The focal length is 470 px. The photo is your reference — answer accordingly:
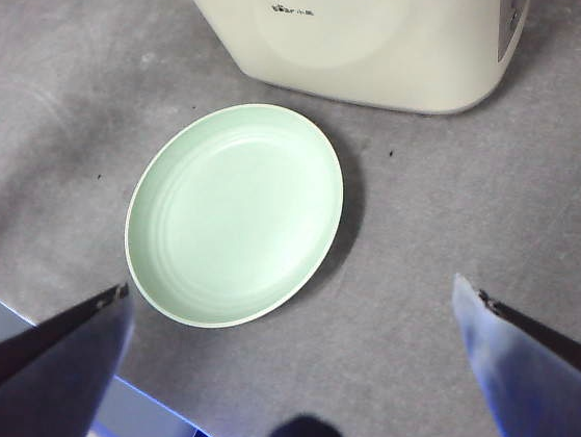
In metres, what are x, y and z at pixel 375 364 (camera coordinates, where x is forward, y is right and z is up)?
(0.333, 0.060, -0.103)

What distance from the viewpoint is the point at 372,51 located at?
1.048ft

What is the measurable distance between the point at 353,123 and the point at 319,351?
0.195 metres

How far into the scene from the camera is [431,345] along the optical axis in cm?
32.5

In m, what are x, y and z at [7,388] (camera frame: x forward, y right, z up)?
(0.081, -0.048, -0.029)

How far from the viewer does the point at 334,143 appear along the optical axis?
41.1 cm

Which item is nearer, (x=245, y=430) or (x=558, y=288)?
(x=558, y=288)

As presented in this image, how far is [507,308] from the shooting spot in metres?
0.116

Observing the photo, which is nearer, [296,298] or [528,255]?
[528,255]

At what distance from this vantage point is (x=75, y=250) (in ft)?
1.534

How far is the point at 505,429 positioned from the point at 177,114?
443mm

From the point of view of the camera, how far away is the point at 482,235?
339 millimetres

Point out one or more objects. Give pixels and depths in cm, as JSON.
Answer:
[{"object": "plate", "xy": [234, 213], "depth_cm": 41.2}]

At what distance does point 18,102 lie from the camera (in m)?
0.591

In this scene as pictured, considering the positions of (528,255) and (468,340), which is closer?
(468,340)

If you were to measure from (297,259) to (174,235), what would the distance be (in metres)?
0.124

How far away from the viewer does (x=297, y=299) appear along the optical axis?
0.371 meters

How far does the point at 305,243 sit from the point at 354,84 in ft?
0.437
